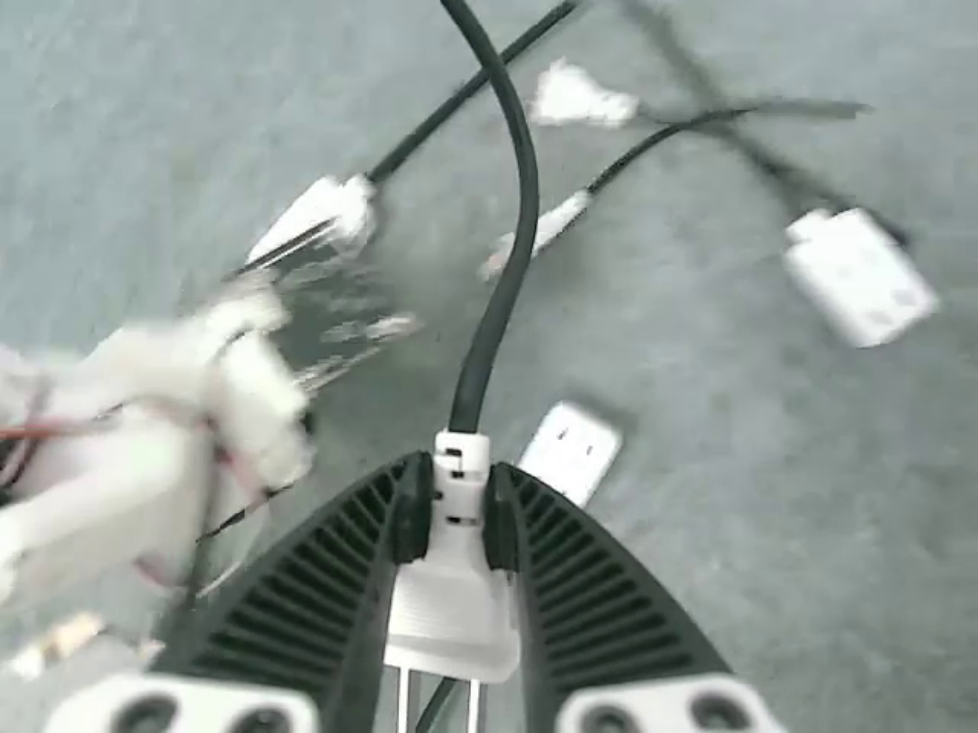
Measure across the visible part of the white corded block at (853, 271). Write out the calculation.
True size ≈ 6.0 cm
Edges: (808, 216), (903, 331)
Size in pixels = √((903 - 808)² + (331 - 216)²) = 149 px
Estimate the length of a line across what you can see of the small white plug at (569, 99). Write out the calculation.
True size ≈ 4.2 cm
Edges: (537, 85), (622, 124)
Size in pixels = √((622 - 537)² + (124 - 85)²) = 94 px
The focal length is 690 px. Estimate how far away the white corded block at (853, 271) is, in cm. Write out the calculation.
Distance = focal length × true size / size in pixels = 690 × 6.0 / 149 = 27.8 cm
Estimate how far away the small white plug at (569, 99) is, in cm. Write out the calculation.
Distance = focal length × true size / size in pixels = 690 × 4.2 / 94 = 30.8 cm
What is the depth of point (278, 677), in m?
0.079
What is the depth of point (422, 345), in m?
0.306
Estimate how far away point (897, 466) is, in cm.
28.3
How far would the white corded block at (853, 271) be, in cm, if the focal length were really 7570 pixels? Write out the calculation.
Distance = focal length × true size / size in pixels = 7570 × 6.0 / 149 = 304.8 cm
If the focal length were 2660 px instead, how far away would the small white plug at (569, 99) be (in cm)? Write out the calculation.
Distance = focal length × true size / size in pixels = 2660 × 4.2 / 94 = 118.9 cm
